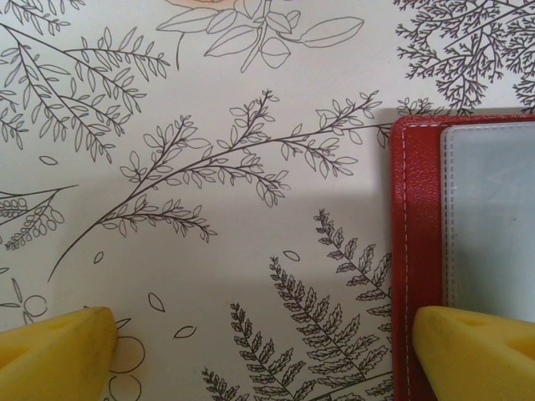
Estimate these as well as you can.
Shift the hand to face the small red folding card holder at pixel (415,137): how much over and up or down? Right 3.9 centimetres, then up 4.8 centimetres.
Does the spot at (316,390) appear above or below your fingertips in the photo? Below.
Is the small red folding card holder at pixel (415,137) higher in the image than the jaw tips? Yes.
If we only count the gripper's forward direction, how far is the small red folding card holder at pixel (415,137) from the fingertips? 2.2 centimetres.
